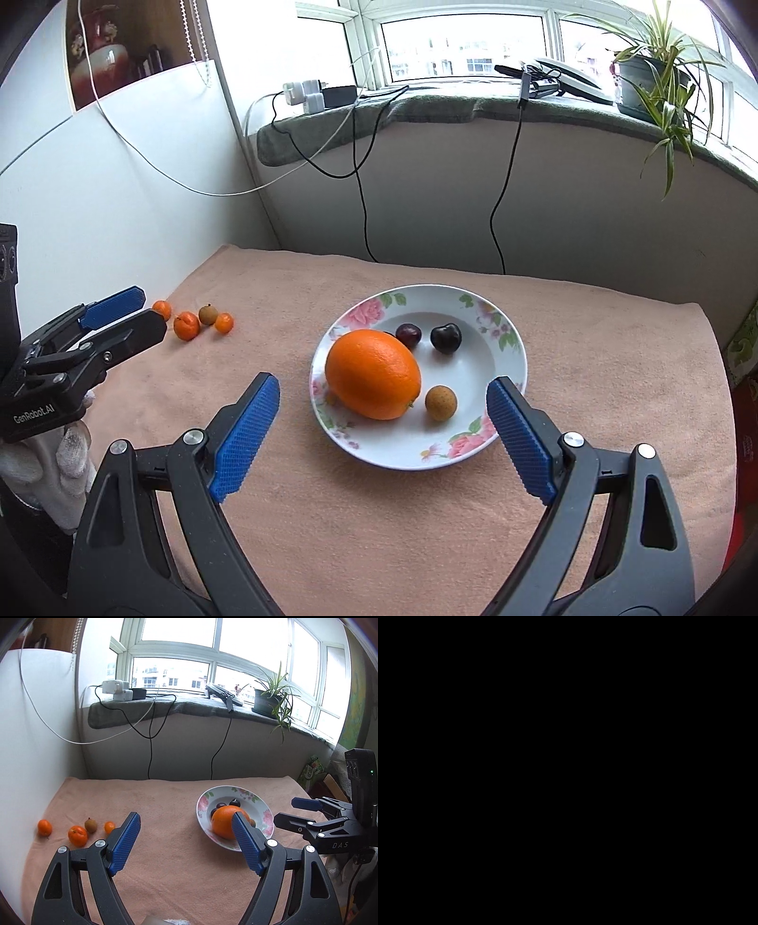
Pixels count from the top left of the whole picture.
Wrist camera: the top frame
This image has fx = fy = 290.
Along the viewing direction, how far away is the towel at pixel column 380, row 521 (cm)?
16.3 centimetres.
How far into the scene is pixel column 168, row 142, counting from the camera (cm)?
35.5 centimetres.
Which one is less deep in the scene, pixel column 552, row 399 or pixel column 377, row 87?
Pixel column 552, row 399.
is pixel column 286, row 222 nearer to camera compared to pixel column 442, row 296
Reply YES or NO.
NO.
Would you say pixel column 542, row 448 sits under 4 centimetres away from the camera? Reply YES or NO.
NO.
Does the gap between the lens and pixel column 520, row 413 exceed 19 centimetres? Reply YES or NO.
NO.
